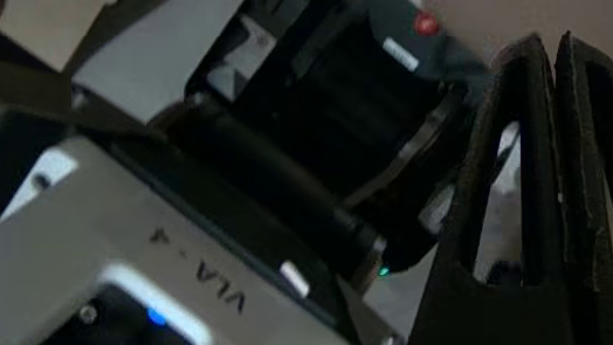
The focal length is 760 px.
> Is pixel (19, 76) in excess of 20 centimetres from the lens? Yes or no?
yes
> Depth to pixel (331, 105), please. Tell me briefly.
Pixel (331, 105) sits about 89.2 centimetres away.
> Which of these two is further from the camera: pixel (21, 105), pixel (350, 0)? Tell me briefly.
My answer is pixel (350, 0).
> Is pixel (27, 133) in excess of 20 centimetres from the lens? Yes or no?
yes
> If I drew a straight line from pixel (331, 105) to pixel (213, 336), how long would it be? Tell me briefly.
roughly 53.6 centimetres
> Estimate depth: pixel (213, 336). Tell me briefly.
That's 38.3 centimetres.
